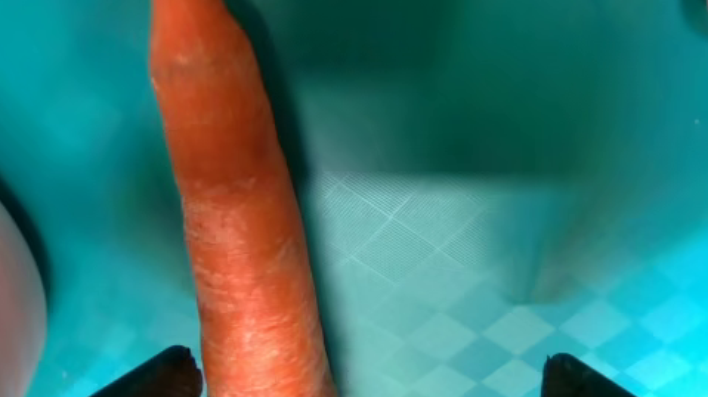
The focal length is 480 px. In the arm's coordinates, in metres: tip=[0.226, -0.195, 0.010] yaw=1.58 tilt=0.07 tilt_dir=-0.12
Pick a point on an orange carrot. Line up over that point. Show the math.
Orange carrot: pixel (272, 394)
Where the gripper would land: (367, 317)
Gap right in the picture ≈ -0.017 m
Gap up in the picture ≈ 0.001 m
Picture right, in the arm's axes = (cos(yaw), sin(yaw)) = (cos(1.58), sin(1.58)) = (-0.009, 1.000)
Picture up, in the arm's axes = (-sin(yaw), cos(yaw)) = (-1.000, -0.009)
Move = gap right * picture right + gap up * picture up = -0.017 * (-0.009, 1.000) + 0.001 * (-1.000, -0.009) = (-0.001, -0.017) m
New position = tip + move = (0.226, -0.195) + (-0.001, -0.017) = (0.225, -0.212) m
Distance to move = sqrt((-0.001)^2 + (-0.017)^2) = 0.017 m
Lined up before the move (within 0.02 m)? 0.017 < 0.02, so yes
